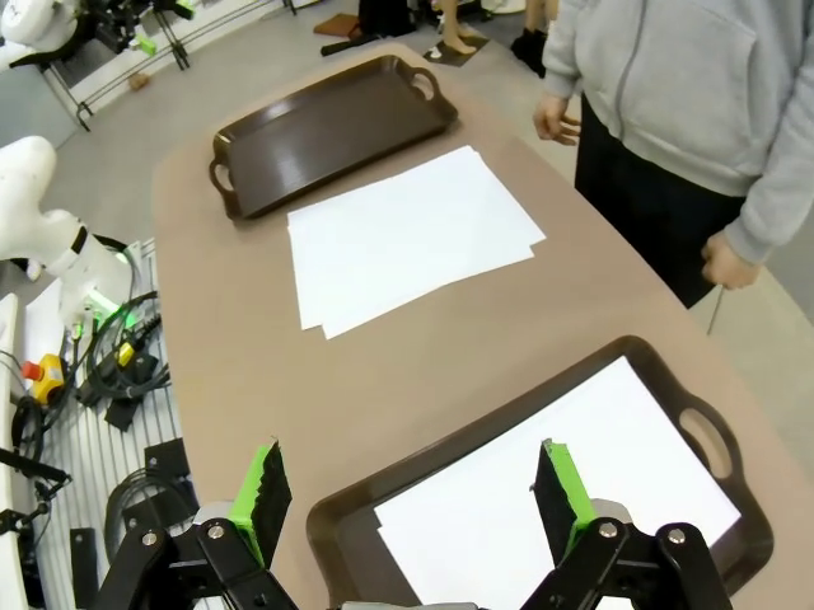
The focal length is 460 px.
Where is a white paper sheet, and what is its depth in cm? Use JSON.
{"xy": [383, 244], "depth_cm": 59.5}
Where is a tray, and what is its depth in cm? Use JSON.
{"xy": [379, 107], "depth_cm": 74.8}
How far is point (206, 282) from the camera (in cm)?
62.8
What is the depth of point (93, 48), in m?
2.895
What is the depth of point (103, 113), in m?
3.288
